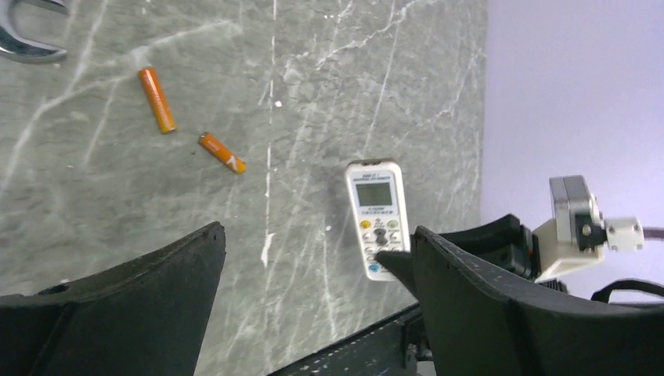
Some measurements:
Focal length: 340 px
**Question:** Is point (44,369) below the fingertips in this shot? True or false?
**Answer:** True

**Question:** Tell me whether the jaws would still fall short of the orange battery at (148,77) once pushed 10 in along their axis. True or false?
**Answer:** False

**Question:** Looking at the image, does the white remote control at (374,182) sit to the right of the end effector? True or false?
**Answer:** True

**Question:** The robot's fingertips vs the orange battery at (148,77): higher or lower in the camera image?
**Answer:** Lower

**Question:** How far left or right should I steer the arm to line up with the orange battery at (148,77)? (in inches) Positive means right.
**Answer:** -4.6

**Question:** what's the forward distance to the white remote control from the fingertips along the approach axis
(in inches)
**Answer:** 4.2

